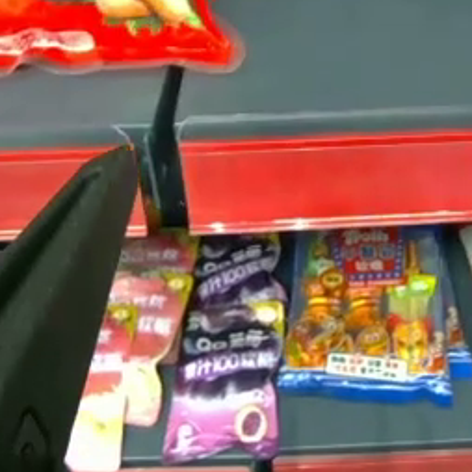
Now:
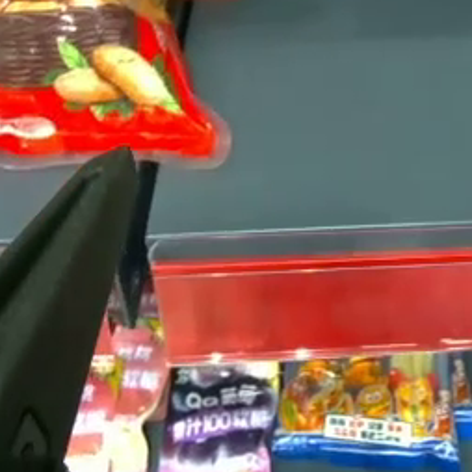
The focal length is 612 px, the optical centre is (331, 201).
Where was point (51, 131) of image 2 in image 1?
[91, 44]
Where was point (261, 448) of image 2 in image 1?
[267, 385]
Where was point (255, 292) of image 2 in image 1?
[269, 167]
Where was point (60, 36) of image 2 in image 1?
out of view
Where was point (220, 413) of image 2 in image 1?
[228, 355]
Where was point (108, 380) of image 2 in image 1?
[124, 324]
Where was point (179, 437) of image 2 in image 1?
[190, 377]
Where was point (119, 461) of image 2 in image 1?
[135, 398]
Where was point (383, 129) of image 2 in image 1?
[376, 43]
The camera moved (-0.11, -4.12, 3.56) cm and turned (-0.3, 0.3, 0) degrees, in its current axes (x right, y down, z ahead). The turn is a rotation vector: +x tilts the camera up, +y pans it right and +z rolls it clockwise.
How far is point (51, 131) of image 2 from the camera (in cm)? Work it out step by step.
Same point in image 1: (91, 44)
Lens distortion: small
With the camera's turn undone = (91, 44) rotated by (0.3, -0.3, 0) degrees = (87, 40)
Parallax in y = 40 − 131 = -91 px
Pixels from centre = 40 − 201 = -161 px
Depth = (focal length × move down − pixels from centre × move ahead) / parallax = (612 × (-4.12) − (-161) × 3.56) / (-91) = (-2521.44 − (-573.16)) / (-91) = -1948.28 / (-91) = 21.4 cm
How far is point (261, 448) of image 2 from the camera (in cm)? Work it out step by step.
Same point in image 1: (267, 385)
Lens distortion: small
With the camera's turn undone = (267, 385) rotated by (0.3, -0.3, 0) degrees = (264, 382)
Parallax in y = 382 − 448 = -66 px
Pixels from centre = 382 − 201 = 181 px
Depth = (focal length × move down − pixels from centre × move ahead) / parallax = (612 × (-4.12) − 181 × 3.56) / (-66) = (-2521.44 − 644.36) / (-66) = -3165.8 / (-66) = 48.0 cm
